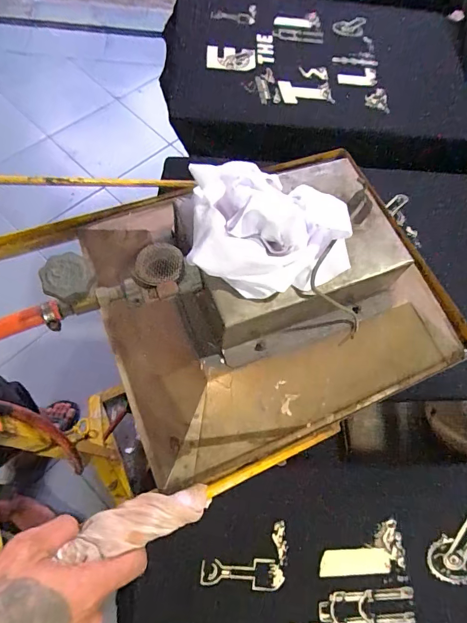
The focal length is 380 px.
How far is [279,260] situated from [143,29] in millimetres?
1959

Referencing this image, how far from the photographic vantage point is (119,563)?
278 millimetres

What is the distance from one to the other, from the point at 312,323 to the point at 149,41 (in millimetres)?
1891

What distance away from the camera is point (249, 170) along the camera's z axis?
34.0cm

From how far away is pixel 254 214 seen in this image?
0.315 metres

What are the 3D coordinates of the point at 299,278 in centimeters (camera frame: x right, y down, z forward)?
(6.1, -3.0, 34.9)

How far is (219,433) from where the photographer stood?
1.320 ft

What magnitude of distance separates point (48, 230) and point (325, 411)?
1.384ft

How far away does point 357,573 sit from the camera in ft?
1.389

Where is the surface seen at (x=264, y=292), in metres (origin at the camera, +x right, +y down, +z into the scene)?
(0.028, -0.017, 0.339)

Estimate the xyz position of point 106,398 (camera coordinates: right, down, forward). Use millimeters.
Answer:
(-423, 292, 1290)

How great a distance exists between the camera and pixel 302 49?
29.26 inches

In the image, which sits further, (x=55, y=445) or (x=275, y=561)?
(x=55, y=445)

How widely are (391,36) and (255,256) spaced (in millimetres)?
723

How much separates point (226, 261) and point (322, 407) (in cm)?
22.2

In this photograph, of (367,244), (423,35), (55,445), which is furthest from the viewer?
(423,35)

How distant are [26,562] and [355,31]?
38.63 inches

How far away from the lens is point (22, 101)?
166.0 centimetres

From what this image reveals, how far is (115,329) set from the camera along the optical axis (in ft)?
1.502

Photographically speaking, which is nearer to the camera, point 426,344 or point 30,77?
point 426,344

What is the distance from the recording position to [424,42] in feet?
2.648

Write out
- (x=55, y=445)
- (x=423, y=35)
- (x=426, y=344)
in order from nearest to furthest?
(x=426, y=344) → (x=55, y=445) → (x=423, y=35)

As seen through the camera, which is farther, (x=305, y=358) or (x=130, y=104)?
(x=130, y=104)
